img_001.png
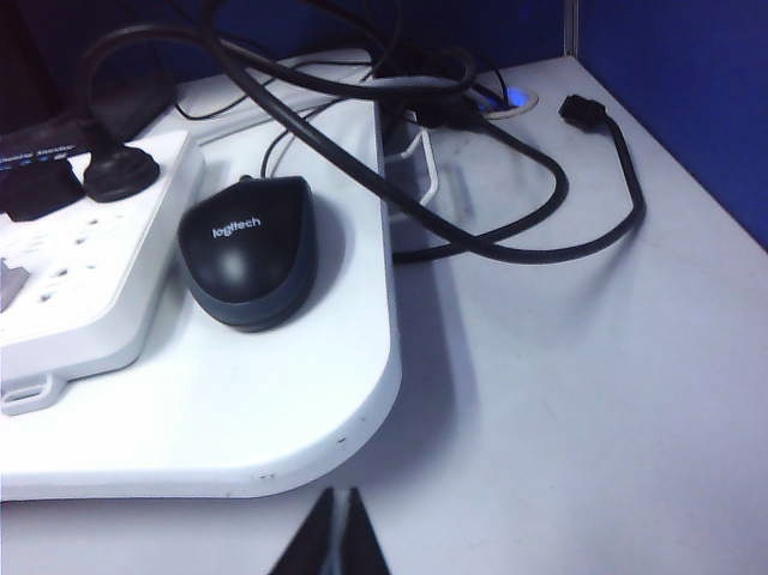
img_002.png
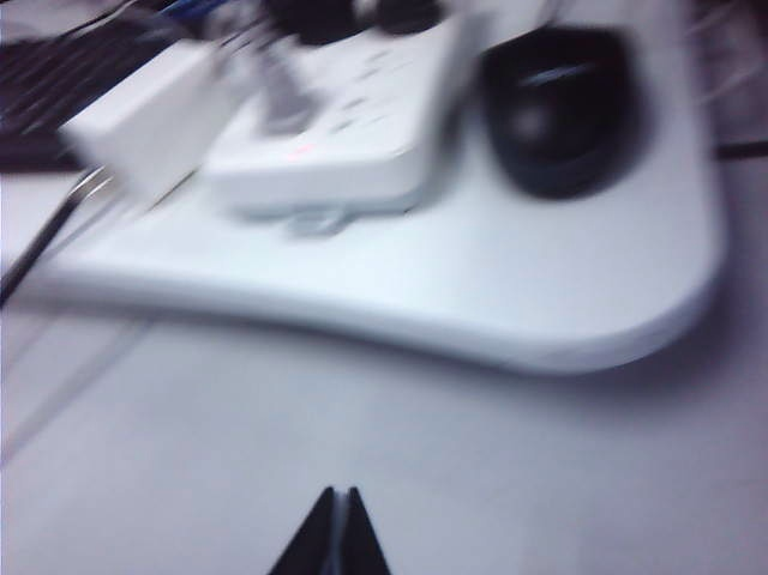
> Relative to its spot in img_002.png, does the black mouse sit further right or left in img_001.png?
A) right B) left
B
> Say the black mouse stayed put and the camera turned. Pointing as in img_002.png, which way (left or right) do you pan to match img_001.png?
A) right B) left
A
